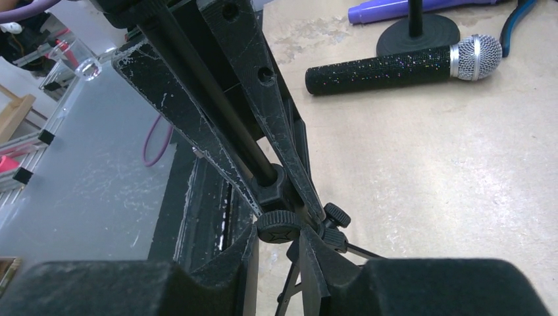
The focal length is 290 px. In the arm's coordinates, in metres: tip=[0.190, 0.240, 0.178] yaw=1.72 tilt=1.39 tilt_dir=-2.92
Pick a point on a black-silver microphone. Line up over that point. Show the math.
Black-silver microphone: at (466, 60)
Where the gripper would land: (279, 231)
Error right in the image ≈ 0.179 m
Error up in the image ≈ 0.220 m
Image right, in the arm's axes = (cos(yaw), sin(yaw)) = (cos(1.72), sin(1.72)) = (-0.149, 0.989)
Image up, in the arm's axes = (-sin(yaw), cos(yaw)) = (-0.989, -0.149)
Move = error right * image right + error up * image up = 0.179 * (-0.149, 0.989) + 0.220 * (-0.989, -0.149) = (-0.244, 0.144) m
Target = tip + move = (0.190, 0.240) + (-0.244, 0.144) = (-0.054, 0.384) m
Length of the move = sqrt((-0.244)^2 + 0.144^2) = 0.283 m
Already lined up (within 0.02 m)? 0.283 >= 0.02, so no
